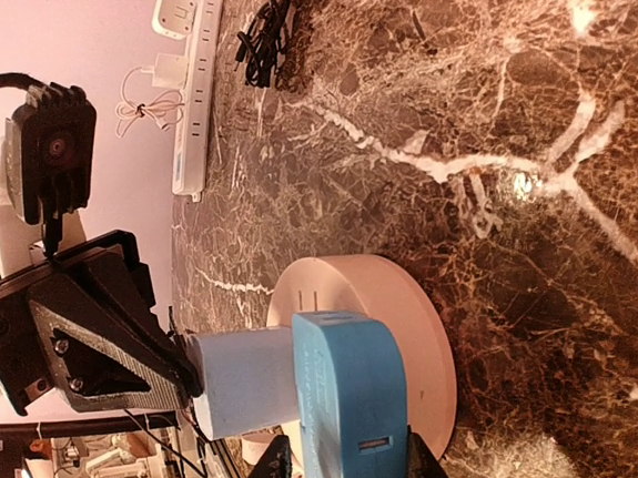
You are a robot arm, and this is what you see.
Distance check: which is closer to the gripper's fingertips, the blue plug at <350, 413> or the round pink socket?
blue plug
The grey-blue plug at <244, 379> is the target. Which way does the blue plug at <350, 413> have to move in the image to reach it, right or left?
left
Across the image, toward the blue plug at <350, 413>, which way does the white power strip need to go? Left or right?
right
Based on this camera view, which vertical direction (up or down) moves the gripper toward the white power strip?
up
